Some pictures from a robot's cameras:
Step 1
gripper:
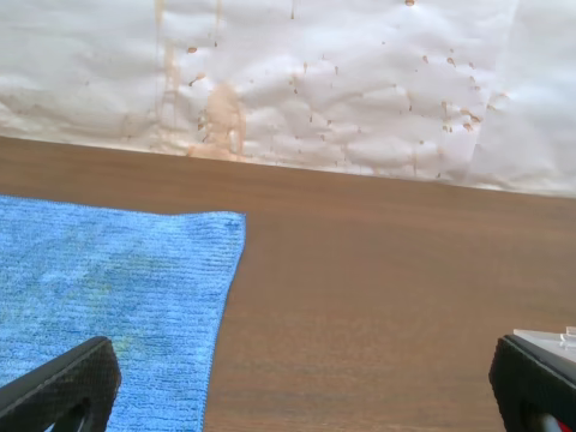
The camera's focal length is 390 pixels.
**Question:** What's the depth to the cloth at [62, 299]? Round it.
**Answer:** 0.33 m.

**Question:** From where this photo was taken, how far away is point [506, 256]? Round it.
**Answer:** 0.45 m.

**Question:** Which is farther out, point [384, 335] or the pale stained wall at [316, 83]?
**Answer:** The pale stained wall at [316, 83].

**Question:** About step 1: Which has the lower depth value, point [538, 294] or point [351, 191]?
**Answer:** Point [538, 294].

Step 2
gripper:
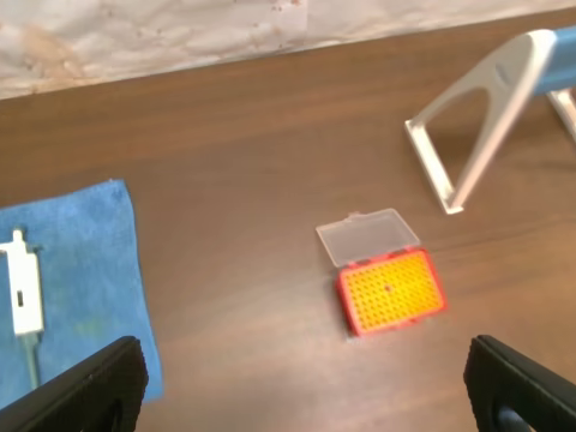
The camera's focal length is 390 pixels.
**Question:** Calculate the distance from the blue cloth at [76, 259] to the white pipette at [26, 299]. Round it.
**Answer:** 0.07 m.

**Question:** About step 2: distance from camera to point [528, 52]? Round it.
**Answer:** 0.37 m.

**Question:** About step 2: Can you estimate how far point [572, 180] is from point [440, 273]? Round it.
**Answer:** 0.30 m.

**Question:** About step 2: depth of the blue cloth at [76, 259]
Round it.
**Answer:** 0.53 m.

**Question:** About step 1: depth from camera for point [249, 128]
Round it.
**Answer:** 0.59 m.

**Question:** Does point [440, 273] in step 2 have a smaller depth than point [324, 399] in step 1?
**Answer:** Nope.

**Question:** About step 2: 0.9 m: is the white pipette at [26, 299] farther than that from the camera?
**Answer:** Nope.

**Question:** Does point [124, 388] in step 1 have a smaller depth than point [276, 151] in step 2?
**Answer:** Yep.

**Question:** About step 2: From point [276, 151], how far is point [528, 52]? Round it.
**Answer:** 0.35 m.

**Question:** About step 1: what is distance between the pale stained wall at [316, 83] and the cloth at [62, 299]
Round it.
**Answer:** 0.42 m.

